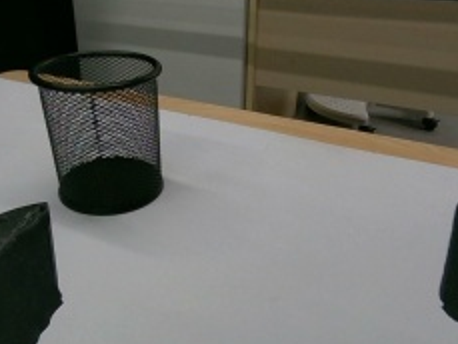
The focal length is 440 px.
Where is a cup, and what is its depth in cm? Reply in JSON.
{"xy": [115, 125], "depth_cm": 28.9}
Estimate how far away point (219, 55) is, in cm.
154.1
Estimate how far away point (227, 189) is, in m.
0.349
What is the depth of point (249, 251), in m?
0.283
